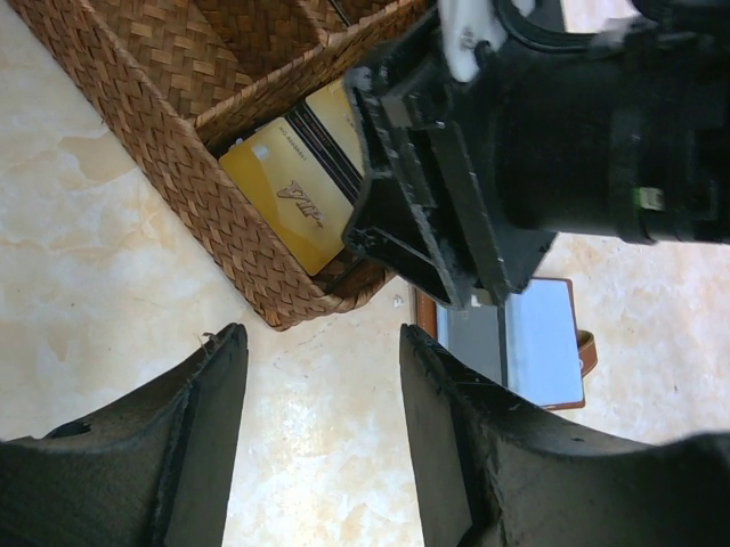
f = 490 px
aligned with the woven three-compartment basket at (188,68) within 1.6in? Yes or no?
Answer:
no
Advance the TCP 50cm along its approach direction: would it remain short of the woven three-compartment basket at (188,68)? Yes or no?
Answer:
no
